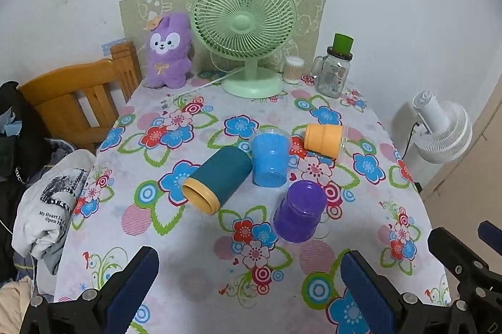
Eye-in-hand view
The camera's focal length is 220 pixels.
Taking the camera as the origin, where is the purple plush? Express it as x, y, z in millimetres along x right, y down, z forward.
(-213, -356, 477)
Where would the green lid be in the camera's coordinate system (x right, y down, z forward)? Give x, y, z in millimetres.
(244, -360, 438)
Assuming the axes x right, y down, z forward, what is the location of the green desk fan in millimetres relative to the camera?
(-3, -302, 361)
